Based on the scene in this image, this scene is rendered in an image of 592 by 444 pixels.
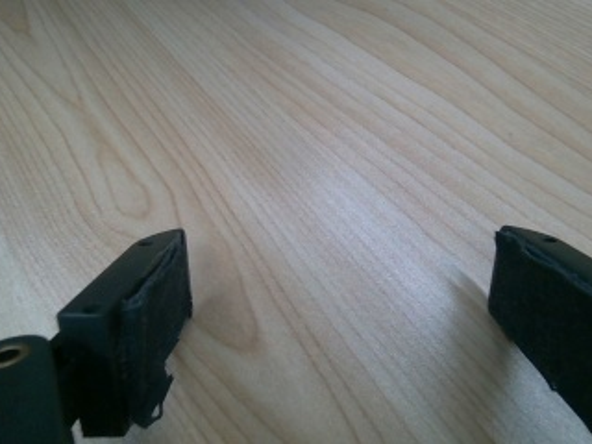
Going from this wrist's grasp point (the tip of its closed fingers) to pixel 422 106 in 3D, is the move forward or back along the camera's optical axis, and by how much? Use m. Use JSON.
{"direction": "forward", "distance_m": 0.025}

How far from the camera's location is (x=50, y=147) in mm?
130

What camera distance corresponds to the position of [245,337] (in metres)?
0.100

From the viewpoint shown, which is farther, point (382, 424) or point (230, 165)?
point (230, 165)

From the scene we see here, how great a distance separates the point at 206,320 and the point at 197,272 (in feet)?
0.045

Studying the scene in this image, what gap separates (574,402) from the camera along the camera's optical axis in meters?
0.068

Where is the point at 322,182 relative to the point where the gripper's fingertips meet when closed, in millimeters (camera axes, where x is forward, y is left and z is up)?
(10, 3, 19)

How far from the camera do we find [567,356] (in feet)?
0.226

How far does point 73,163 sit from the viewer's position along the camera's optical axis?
127 mm

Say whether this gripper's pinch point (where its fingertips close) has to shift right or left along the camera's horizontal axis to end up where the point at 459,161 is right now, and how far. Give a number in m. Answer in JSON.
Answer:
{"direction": "right", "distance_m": 0.040}

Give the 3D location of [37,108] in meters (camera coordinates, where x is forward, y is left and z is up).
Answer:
(0.139, 0.089, 0.039)

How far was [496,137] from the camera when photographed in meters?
0.130

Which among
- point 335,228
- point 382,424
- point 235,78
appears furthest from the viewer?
point 235,78

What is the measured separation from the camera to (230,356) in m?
0.098

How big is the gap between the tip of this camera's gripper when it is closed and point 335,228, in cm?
0.5

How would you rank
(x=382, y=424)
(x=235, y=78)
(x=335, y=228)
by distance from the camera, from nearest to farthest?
(x=382, y=424), (x=335, y=228), (x=235, y=78)

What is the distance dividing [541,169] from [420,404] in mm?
82

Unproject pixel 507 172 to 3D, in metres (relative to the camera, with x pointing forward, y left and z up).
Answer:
(0.123, -0.066, 0.015)

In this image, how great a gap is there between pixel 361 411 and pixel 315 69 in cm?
11.4

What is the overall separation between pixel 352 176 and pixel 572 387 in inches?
2.99

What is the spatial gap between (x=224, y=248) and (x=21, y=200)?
2.52 inches

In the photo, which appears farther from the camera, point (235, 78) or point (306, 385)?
point (235, 78)

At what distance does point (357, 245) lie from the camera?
0.112m

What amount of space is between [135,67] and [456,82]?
0.117m

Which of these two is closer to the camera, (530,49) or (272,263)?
(272,263)

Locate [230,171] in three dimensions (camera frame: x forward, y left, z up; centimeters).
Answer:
(12.5, 2.0, 1.6)

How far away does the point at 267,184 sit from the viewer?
4.81 inches
